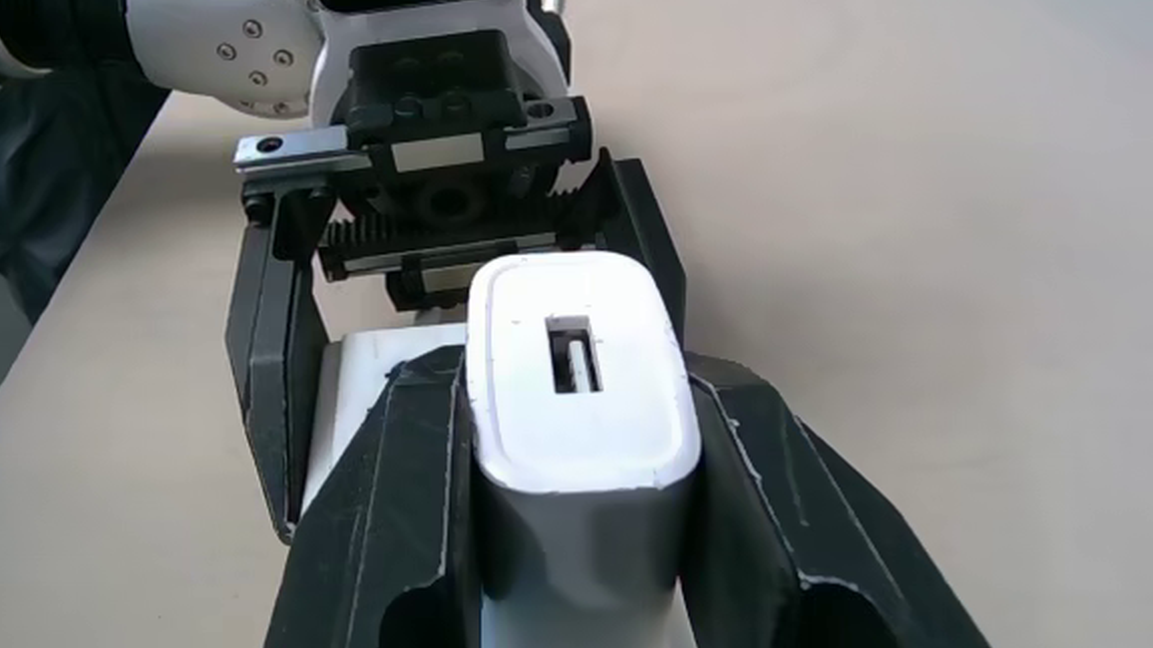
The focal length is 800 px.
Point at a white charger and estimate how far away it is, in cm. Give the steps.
Location: (580, 400)
Opposite edges: (482, 491), (688, 479)
Apparent size = √((688 - 482)² + (491 - 479)²) = 206 px
Physical size ≈ 1.9 cm
Depth = focal length × physical size / apparent size = 800 × 1.9 / 206 = 7.4 cm
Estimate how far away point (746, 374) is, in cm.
8.3
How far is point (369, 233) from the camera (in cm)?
16.5
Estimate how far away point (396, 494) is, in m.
0.066
